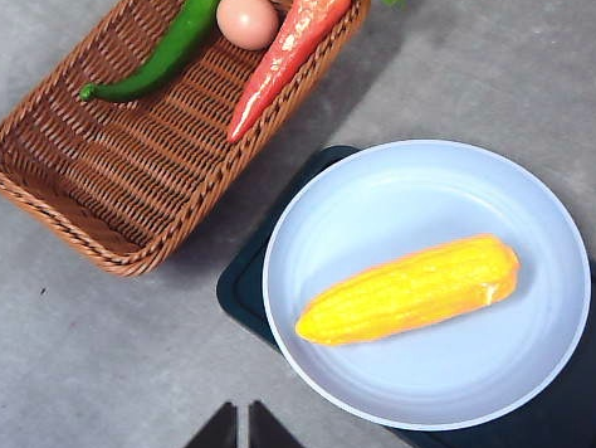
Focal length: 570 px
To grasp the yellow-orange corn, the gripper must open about 1.7 in.
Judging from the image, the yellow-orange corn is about 5.4 in long.
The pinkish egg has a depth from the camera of 18.0 in.
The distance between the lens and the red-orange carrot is 16.5 in.
